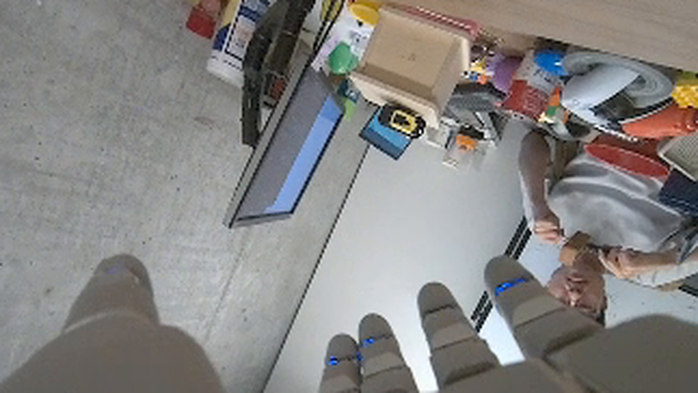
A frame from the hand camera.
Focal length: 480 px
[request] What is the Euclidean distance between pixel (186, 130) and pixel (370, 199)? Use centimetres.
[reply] The distance is about 124.3 cm.
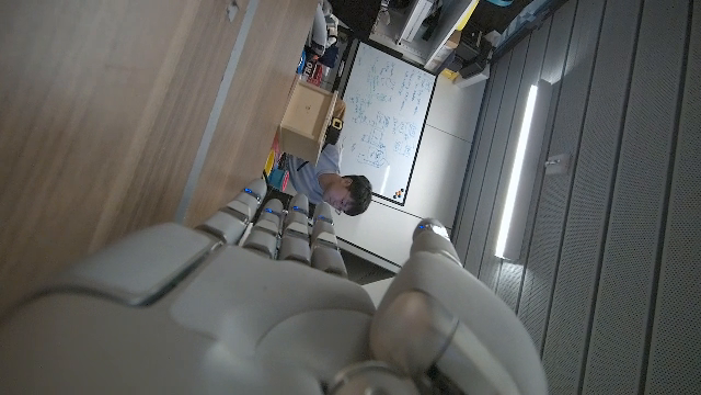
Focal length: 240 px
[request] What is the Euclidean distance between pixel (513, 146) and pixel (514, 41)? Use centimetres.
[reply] The distance is about 108.2 cm.
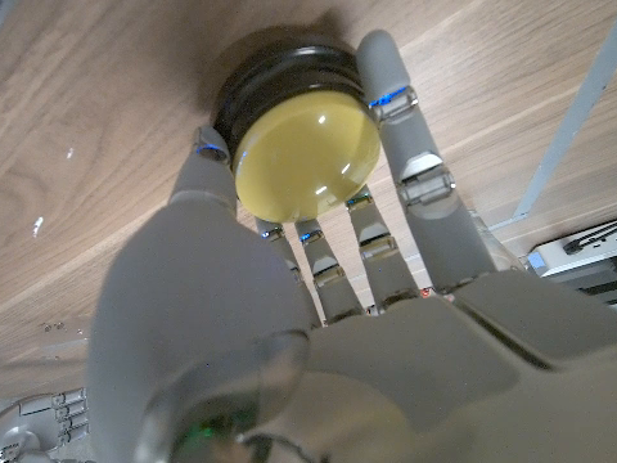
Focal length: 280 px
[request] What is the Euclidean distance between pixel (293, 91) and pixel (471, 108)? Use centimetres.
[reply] The distance is about 15.3 cm.
